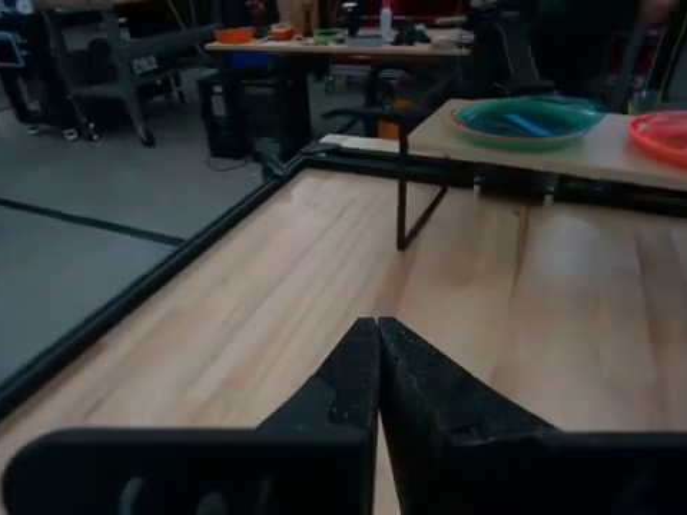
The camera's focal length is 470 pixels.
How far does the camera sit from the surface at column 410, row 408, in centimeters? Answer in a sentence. The distance between the lens and the surface at column 410, row 408 is 7.4 centimeters.
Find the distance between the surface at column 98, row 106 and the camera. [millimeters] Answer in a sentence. The range from the camera to the surface at column 98, row 106 is 3921 millimeters.
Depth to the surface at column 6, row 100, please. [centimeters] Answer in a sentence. In camera coordinates, the surface at column 6, row 100 has a depth of 462.6 centimeters.
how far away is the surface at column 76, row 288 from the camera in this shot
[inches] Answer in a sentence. The distance between the lens and the surface at column 76, row 288 is 80.8 inches.
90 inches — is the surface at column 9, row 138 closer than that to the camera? Nope.
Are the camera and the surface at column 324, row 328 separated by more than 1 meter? Nope.
